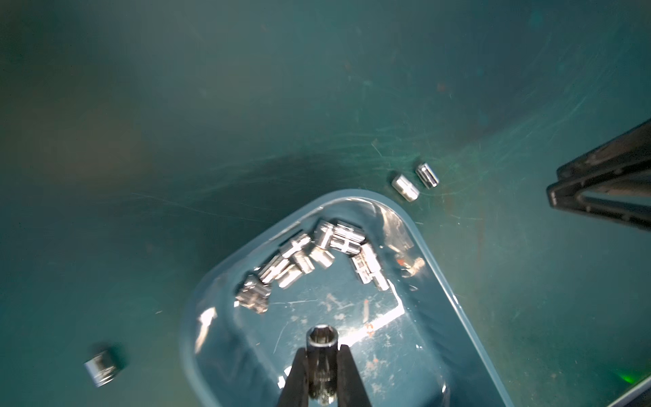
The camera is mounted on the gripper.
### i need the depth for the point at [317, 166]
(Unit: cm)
Depth: 20.4 cm.

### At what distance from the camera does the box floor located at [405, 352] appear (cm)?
The depth is 21.5 cm.

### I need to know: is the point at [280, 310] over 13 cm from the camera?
yep

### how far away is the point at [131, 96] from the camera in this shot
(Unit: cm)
Estimated at 18.5 cm.

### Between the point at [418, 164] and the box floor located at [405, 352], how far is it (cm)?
About 16.7 cm.

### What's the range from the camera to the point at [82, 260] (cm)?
Looks like 18.1 cm.

